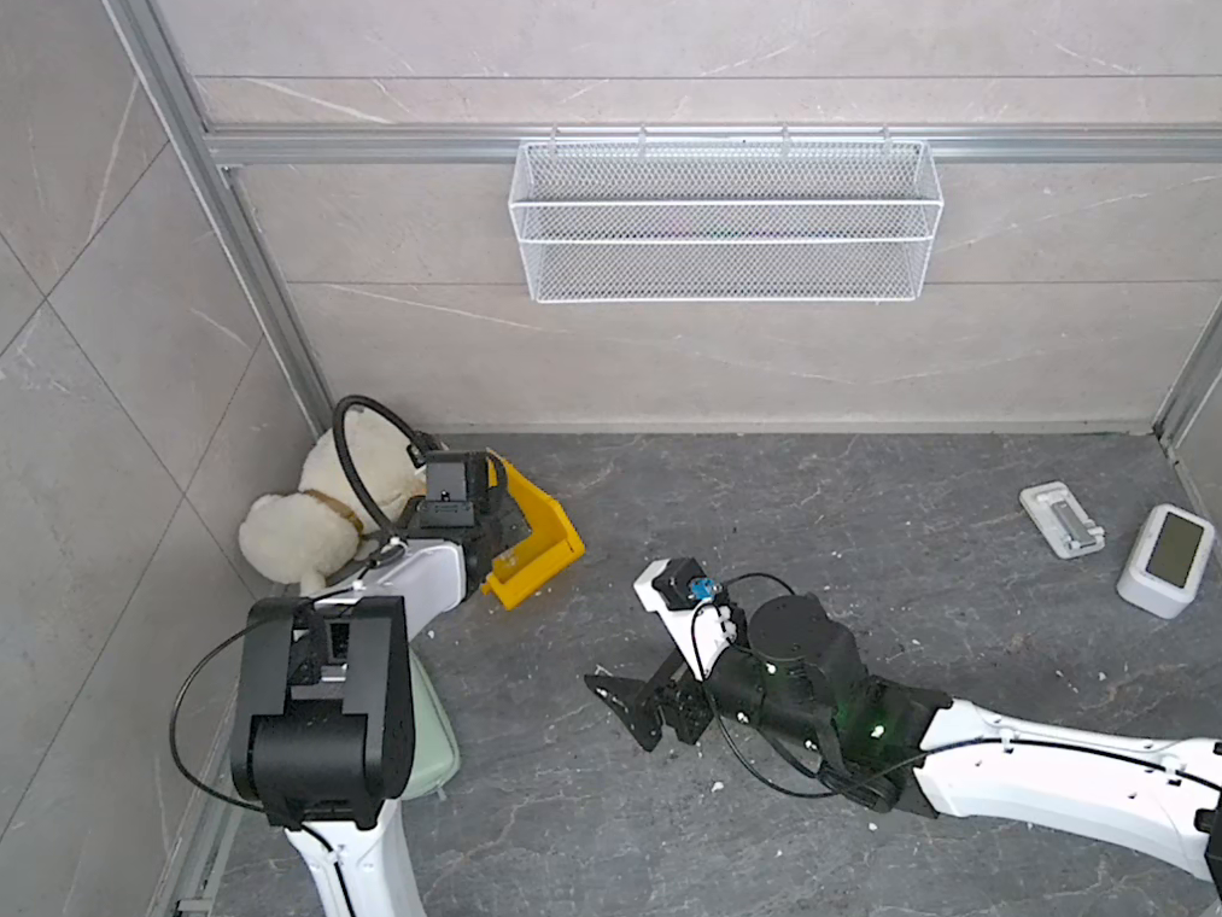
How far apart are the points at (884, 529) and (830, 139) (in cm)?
47.3
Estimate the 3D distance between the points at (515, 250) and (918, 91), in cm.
45.1
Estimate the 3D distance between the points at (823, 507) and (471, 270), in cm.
53.2
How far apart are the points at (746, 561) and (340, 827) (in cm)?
62.3
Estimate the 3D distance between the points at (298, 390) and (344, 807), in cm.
78.7
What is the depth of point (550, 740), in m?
0.942
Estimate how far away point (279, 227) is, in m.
1.020
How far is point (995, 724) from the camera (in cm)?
57.1
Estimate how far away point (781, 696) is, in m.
0.613
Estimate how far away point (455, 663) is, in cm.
100.5
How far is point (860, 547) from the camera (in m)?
1.108
